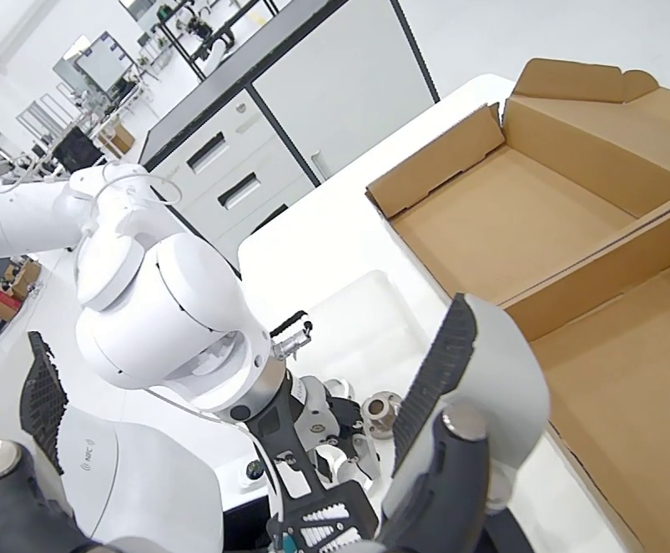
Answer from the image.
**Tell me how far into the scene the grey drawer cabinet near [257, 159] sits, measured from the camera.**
107.5 cm

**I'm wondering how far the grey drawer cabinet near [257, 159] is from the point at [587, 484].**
98.2 cm

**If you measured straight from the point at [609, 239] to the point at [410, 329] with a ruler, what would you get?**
22.1 cm

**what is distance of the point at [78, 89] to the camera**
496.1 cm

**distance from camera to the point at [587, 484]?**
31.4 cm

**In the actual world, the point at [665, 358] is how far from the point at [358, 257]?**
40.2 cm

